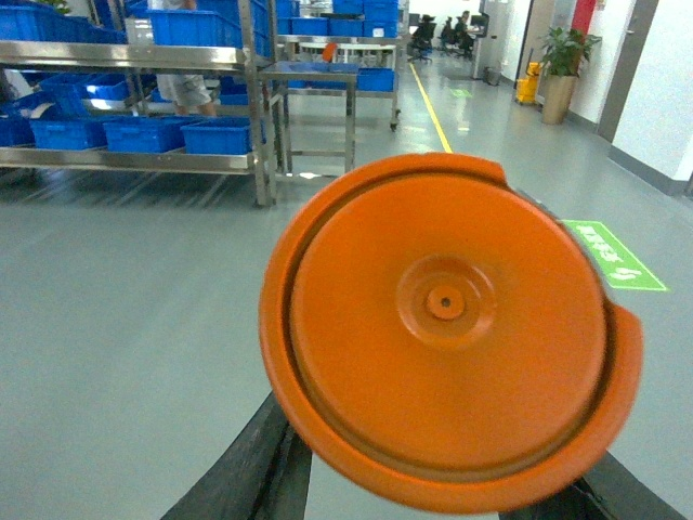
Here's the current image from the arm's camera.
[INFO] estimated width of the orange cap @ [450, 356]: 2 in
